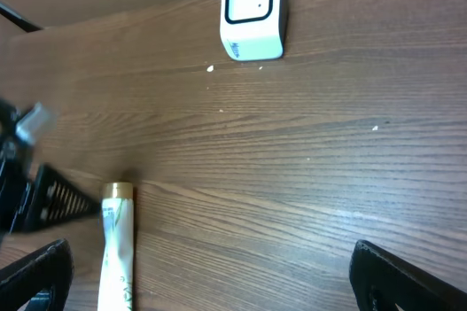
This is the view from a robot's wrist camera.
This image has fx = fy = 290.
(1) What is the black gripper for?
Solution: It is used to grasp and hold objects.
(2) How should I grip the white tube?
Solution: Gently, around its body, without squeezing hard.
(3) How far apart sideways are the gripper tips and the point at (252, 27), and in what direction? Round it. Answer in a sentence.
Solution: Compared with the fingertips, the point at (252, 27) sits off to the side by 0.06 m to the right.
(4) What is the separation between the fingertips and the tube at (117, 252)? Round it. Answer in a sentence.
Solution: The separation between the fingertips and the tube at (117, 252) measures 0.38 m.
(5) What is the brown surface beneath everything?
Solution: Table
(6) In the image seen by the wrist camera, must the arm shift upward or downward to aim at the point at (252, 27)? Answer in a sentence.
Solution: The gripper, to aim squarely at the point at (252, 27), must move in the image up.
